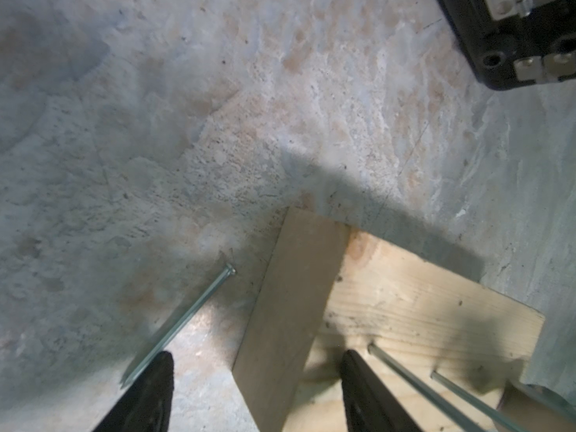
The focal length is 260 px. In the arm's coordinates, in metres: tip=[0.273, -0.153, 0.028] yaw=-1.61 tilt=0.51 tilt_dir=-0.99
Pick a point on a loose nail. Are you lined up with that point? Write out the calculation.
Loose nail: pixel (182, 321)
Spot straight below the gripper: (234, 325)
Offset right in the picture ≈ -0.021 m
Offset up in the picture ≈ 0.007 m
Picture right, in the arm's axes = (cos(yaw), sin(yaw)) = (cos(-1.61), sin(-1.61)) = (-0.039, -0.999)
Picture up, in the arm's axes = (-sin(yaw), cos(yaw)) = (0.999, -0.039)
Move = offset right × picture right + offset up × picture up = -0.021 × (-0.039, -0.999) + 0.007 × (0.999, -0.039) = (0.008, 0.021) m
New position = tip + move = (0.273, -0.153) + (0.008, 0.021) = (0.281, -0.132) m
Length of the move = √(0.008² + 0.021²) = 0.022 m
Lined up (within 0.02 m)? 0.022 ≥ 0.02, so no
